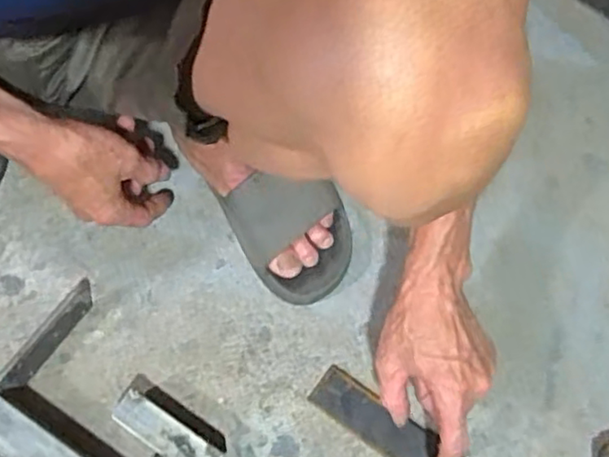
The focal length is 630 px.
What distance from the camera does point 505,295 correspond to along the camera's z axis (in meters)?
0.604

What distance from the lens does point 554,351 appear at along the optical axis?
0.585 meters

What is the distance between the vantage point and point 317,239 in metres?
0.596

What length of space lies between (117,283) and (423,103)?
448 millimetres

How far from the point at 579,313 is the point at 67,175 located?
47.7 centimetres

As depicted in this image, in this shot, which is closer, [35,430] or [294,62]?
[294,62]

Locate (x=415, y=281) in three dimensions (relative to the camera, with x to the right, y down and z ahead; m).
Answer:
(0.085, 0.041, 0.479)

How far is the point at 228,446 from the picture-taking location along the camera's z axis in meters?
0.537

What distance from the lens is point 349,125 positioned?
0.228 metres

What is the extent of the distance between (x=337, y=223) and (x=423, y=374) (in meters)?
0.186

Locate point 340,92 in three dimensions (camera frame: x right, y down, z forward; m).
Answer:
(0.013, -0.046, 0.221)

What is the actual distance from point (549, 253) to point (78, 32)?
0.470 metres

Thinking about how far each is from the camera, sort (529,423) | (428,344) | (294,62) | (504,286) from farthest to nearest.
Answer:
(504,286)
(529,423)
(428,344)
(294,62)

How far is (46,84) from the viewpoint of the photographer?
0.486 meters

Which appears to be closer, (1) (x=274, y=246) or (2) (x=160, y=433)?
(2) (x=160, y=433)

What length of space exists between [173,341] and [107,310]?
0.231 ft

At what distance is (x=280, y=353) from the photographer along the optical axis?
22.58 inches

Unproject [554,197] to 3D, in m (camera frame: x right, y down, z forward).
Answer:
(0.260, -0.031, 0.657)

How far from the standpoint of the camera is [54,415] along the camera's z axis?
547 mm

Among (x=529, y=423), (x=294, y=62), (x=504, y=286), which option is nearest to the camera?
(x=294, y=62)

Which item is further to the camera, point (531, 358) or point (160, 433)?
point (531, 358)

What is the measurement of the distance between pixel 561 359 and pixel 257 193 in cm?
32.2

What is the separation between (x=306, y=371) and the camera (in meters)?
0.567
